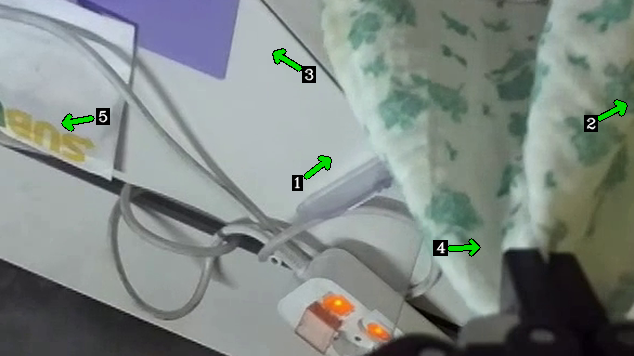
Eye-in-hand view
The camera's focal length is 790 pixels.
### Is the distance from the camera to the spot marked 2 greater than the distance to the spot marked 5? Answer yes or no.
No.

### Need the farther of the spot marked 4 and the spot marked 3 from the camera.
The spot marked 3.

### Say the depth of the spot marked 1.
627 millimeters.

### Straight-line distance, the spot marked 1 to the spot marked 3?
94 millimeters.

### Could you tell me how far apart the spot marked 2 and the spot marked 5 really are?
585 millimeters.

